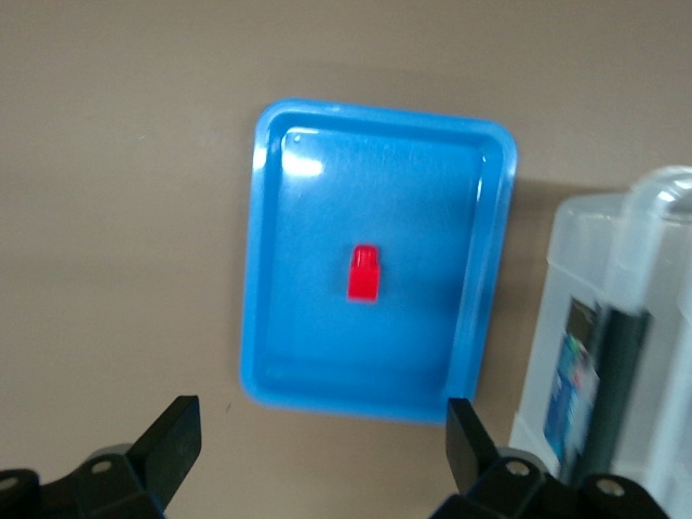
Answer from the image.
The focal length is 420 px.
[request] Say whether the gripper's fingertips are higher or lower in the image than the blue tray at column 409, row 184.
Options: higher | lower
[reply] lower
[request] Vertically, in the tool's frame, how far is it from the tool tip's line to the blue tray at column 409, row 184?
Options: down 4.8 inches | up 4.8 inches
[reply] up 4.8 inches
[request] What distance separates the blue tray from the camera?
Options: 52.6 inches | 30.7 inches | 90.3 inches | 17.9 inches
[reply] 17.9 inches
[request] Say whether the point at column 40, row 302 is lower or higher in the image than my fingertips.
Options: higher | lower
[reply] higher
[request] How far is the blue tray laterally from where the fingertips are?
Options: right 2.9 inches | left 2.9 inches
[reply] right 2.9 inches
